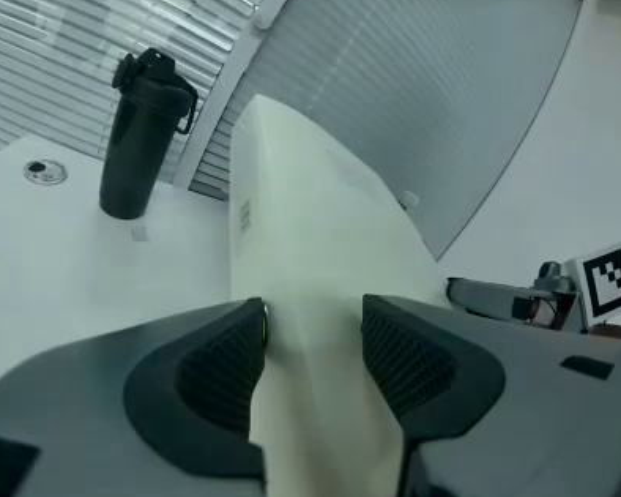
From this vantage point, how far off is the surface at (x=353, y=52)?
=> 36.8 cm
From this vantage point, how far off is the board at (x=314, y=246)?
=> 12.3 cm
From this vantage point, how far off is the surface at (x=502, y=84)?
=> 56.0 cm
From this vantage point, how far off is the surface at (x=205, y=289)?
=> 28.3 cm
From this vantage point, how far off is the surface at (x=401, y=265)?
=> 15.9 cm
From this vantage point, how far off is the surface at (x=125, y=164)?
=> 23.9 cm
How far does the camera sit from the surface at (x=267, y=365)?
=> 10.8 cm
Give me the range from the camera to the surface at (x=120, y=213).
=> 27.3 cm
